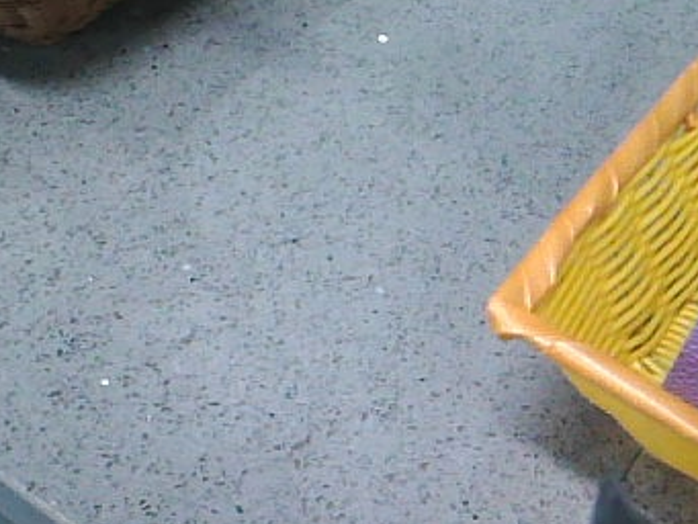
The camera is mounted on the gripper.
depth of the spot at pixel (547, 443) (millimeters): 361
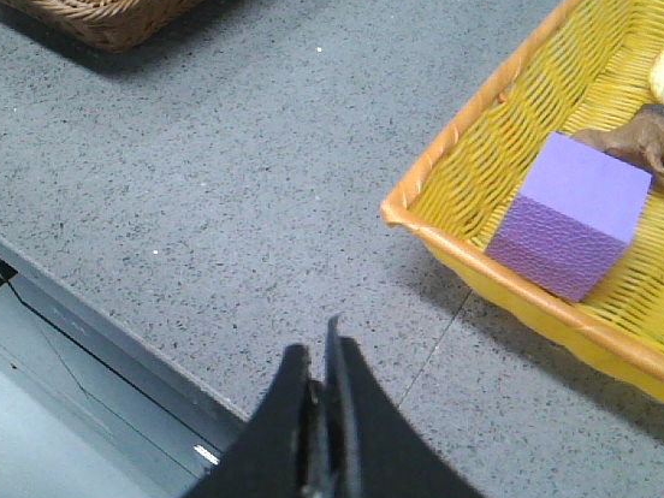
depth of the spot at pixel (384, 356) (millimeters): 341
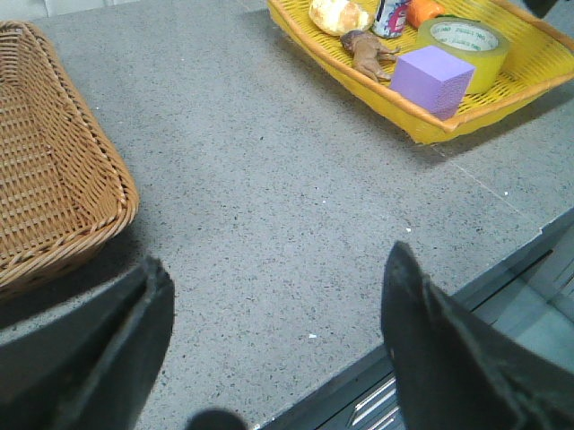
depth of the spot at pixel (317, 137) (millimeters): 480
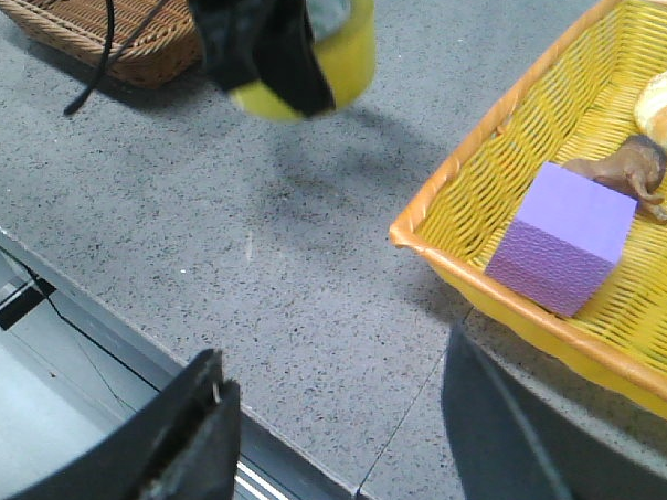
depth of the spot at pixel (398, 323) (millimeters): 358
